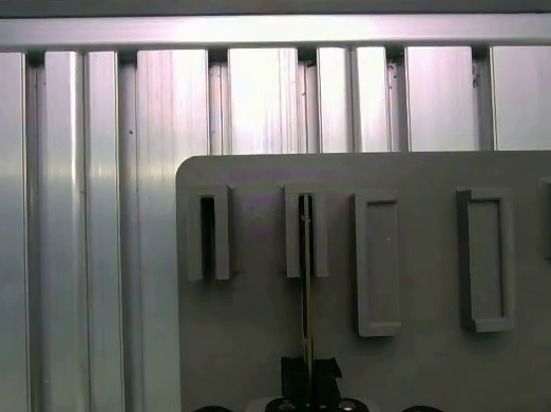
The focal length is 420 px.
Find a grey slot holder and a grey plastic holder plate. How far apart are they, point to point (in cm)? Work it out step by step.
Grey slot holder: at (483, 209), depth ≈ 17.0 cm
Grey plastic holder plate: at (394, 289), depth ≈ 16.9 cm
Difference in the image plane ≈ 5.0 cm
Depth difference = 17.0 - 16.9 = 0.1 cm
Distance = √(difference in the image plane² + depth difference²) = √(5.0² + 0.1²) = 5.0 cm
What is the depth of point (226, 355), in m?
0.17
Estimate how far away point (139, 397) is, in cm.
18.0
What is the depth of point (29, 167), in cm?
18.2
